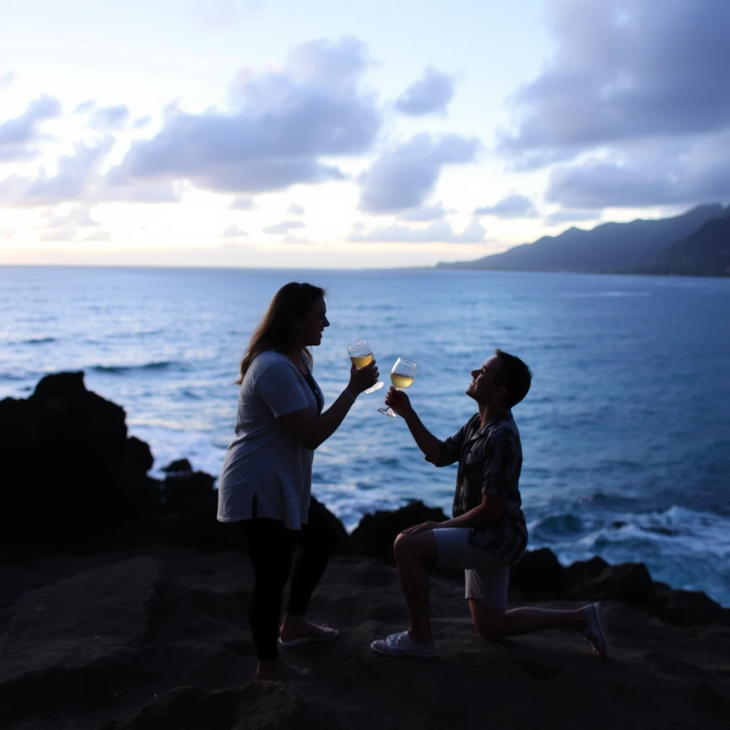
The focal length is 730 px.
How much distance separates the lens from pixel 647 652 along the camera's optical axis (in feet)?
15.8

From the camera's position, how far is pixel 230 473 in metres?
4.01

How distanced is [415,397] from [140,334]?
92.5ft

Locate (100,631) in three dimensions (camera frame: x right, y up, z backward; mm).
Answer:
(-1793, -1803, -4973)

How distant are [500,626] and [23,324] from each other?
57.1 m

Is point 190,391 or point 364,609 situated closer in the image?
point 364,609

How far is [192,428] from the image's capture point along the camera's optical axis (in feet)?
71.6

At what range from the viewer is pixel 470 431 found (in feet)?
14.7

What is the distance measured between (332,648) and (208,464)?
1278 centimetres

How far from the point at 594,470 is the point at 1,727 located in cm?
1562

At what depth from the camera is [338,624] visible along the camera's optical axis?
554 centimetres

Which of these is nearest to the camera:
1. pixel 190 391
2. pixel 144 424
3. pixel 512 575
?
pixel 512 575

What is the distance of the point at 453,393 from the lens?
29547 millimetres

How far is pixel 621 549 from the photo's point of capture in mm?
11883

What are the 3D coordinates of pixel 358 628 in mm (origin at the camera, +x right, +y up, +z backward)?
(-46, -1807, -5039)

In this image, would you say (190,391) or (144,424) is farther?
(190,391)

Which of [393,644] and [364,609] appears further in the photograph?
[364,609]

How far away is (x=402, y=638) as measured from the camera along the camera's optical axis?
436 centimetres

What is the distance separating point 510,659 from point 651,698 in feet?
2.53

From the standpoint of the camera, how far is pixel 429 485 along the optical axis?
1636 centimetres

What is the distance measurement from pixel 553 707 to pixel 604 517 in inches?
417

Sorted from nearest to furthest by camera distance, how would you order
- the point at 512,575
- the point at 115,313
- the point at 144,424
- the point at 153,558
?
1. the point at 153,558
2. the point at 512,575
3. the point at 144,424
4. the point at 115,313

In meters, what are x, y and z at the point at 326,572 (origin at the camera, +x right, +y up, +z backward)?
(-0.38, -2.05, -7.25)
